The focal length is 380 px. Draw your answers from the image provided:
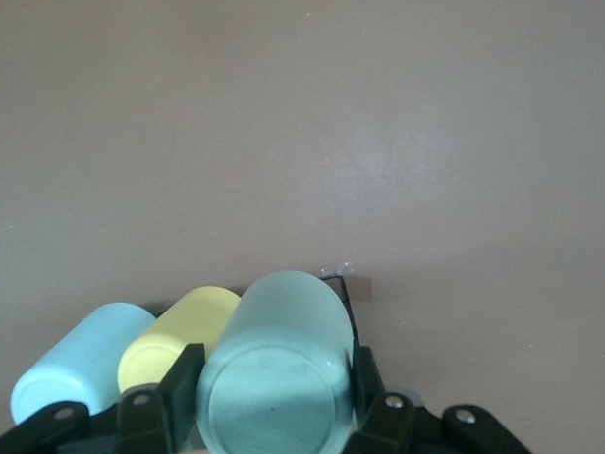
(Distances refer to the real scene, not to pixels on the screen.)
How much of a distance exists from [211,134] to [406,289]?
0.246m

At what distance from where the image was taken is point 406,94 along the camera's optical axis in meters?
0.365

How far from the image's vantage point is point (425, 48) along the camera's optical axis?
36.2 cm

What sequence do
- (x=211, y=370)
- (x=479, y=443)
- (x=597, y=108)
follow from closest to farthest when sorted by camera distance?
1. (x=479, y=443)
2. (x=211, y=370)
3. (x=597, y=108)

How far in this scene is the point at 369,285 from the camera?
1.217 ft

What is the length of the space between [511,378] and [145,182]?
409 millimetres

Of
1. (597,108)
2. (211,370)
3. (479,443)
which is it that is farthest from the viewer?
(597,108)

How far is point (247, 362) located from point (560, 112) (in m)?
0.377

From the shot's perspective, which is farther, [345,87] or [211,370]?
[345,87]

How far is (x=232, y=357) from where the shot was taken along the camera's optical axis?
0.130m

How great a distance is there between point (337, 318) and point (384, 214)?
0.213m

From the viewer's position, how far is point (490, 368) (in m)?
0.362

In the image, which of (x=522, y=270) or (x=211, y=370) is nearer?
(x=211, y=370)

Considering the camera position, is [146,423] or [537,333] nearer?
[146,423]

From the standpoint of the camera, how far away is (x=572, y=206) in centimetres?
35.3

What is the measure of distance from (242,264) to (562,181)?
31.7cm

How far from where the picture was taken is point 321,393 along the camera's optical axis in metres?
0.128

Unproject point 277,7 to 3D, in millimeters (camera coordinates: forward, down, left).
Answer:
(375, -218, 25)

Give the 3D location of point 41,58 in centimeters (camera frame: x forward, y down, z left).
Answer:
(39.8, -17.7, 27.4)

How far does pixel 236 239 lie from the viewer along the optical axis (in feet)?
1.253

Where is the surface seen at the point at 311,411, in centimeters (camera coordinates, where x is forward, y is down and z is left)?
(12.9, 6.3, -0.3)

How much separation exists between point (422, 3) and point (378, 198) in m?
0.193

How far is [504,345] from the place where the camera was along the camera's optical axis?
36.0 centimetres
